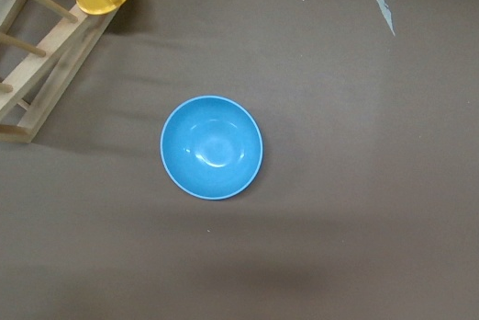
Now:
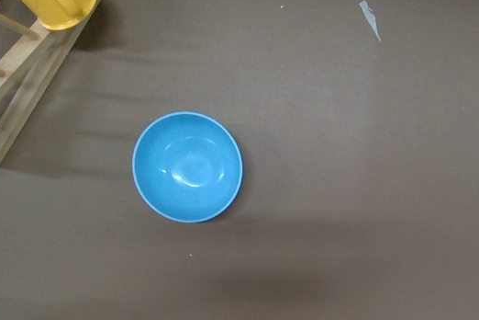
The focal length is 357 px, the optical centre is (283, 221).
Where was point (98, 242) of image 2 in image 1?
[122, 216]
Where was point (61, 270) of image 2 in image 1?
[87, 242]
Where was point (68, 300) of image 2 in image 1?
[92, 269]
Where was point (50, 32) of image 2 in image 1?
[87, 16]
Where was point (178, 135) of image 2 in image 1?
[203, 117]
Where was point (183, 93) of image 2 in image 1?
[208, 78]
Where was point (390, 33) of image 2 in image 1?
[404, 28]
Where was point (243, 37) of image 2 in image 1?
[266, 27]
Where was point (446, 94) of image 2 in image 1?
[453, 88]
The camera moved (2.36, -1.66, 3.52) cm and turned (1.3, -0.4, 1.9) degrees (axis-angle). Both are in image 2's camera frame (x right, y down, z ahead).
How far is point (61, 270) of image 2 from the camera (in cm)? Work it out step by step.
Match in image 1: (87, 242)
Lens distortion: small
Without the rotation = (87, 242) rotated by (-1.3, 0.4, -1.9) degrees = (91, 256)
Parallax in x = 91 - 61 = 30 px
Pixels from centre = 91 - 283 = -192 px
Depth = (focal length · move right - pixels from centre · move ahead) / parallax = (357 · 2.36 - (-192) · 3.52) / 30 = (842.52 - (-675.84)) / 30 = 1518.36 / 30 = 50.6 cm
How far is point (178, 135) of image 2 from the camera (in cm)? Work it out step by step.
Match in image 1: (203, 117)
Lens distortion: small
Without the rotation = (203, 117) rotated by (-1.3, 0.4, -1.9) degrees = (203, 129)
Parallax in x = 203 - 178 = 25 px
Pixels from centre = 203 - 283 = -80 px
Depth = (focal length · move right - pixels from centre · move ahead) / parallax = (357 · 2.36 - (-80) · 3.52) / 25 = (842.52 - (-281.6)) / 25 = 1124.12 / 25 = 45.0 cm
